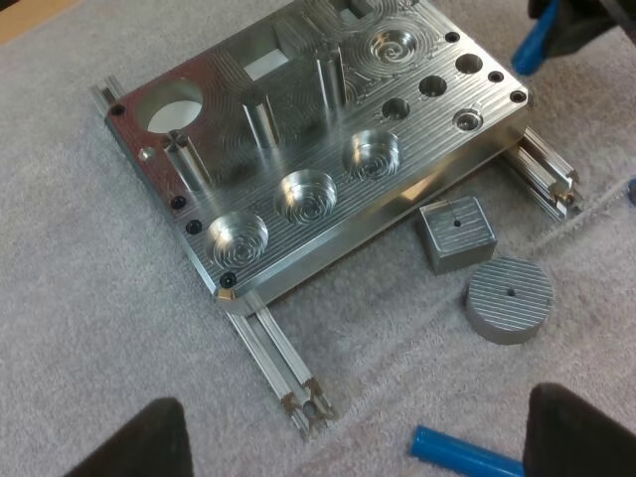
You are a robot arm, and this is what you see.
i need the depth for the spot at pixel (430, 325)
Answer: around 398 mm
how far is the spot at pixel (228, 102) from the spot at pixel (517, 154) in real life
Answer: around 205 mm
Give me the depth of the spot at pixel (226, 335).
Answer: around 411 mm
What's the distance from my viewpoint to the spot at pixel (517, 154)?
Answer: around 422 mm
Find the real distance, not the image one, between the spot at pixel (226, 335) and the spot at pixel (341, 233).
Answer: around 108 mm
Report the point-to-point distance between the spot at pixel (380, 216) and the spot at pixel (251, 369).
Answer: around 131 mm
